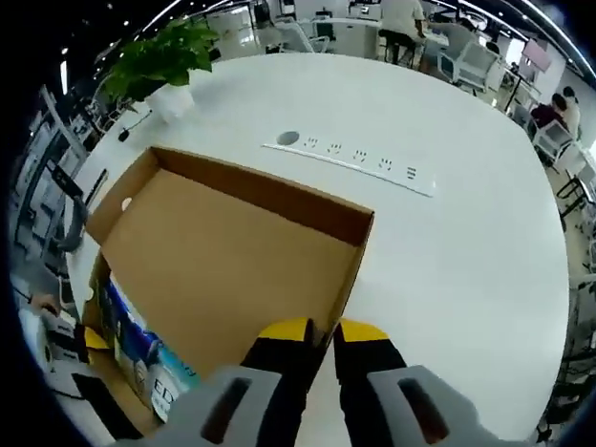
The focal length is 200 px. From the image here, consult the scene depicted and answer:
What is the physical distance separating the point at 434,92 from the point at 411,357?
653 mm

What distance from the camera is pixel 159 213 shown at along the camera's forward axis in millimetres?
192

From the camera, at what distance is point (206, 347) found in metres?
0.122

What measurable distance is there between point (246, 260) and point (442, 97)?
0.639 m

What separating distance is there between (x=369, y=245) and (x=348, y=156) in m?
0.149

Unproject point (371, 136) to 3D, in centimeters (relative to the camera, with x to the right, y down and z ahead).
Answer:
(12.5, -15.4, 31.2)

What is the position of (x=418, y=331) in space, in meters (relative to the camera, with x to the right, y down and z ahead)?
(0.130, 0.119, 0.168)

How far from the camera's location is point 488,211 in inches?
8.49

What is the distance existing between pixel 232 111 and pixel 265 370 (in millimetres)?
510

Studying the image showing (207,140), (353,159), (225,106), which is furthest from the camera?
(225,106)

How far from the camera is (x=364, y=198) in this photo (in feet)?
0.839

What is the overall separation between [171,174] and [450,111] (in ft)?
2.002

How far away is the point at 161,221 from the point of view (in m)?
0.185

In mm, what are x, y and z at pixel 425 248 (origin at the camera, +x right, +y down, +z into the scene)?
(156, 31, 211)

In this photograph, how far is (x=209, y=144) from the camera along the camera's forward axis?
14.42 inches

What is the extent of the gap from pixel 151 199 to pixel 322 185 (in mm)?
234

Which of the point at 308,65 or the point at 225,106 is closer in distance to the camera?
the point at 225,106

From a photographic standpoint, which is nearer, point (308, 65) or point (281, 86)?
point (281, 86)

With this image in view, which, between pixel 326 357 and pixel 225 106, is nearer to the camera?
pixel 326 357

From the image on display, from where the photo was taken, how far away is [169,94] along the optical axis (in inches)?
15.75

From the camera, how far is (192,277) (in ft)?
0.486

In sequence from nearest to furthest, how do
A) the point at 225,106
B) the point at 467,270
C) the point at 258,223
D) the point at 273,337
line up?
1. the point at 273,337
2. the point at 258,223
3. the point at 467,270
4. the point at 225,106

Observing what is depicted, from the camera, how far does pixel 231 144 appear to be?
1.152 ft
